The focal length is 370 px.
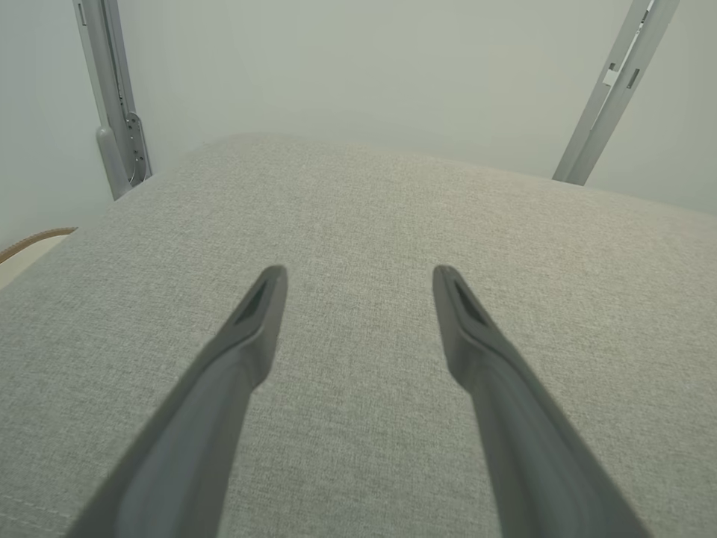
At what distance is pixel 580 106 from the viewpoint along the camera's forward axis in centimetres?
70.1

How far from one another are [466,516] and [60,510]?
0.608 ft

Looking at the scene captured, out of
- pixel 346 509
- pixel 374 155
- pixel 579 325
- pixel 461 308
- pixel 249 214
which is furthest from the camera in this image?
pixel 374 155

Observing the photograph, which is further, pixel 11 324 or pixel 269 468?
pixel 11 324

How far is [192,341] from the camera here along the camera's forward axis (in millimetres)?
211

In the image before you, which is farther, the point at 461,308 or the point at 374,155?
the point at 374,155

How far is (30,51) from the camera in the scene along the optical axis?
1.623 feet

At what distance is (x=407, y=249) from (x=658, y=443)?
0.20 metres

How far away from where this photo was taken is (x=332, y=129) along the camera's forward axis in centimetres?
78.0

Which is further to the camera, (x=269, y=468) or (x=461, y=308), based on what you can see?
(x=269, y=468)

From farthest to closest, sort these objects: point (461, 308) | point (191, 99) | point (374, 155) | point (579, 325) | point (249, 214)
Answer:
1. point (191, 99)
2. point (374, 155)
3. point (249, 214)
4. point (579, 325)
5. point (461, 308)

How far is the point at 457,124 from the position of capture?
2.448 feet

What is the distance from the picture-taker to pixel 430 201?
1.210 ft

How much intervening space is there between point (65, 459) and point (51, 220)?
0.61 meters

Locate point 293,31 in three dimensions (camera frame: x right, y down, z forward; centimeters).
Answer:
(-12.4, -45.9, 67.8)

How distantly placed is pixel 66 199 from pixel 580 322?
0.79 m

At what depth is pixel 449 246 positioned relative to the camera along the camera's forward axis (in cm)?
31.0

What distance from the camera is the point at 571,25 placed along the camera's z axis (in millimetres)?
624

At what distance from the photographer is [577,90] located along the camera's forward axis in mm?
685

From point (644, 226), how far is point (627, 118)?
0.45 m

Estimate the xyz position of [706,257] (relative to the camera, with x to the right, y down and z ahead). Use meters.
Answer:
(0.346, -0.011, 0.357)

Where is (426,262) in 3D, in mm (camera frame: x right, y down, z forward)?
(54, -5, 288)

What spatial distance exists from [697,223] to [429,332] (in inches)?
17.22
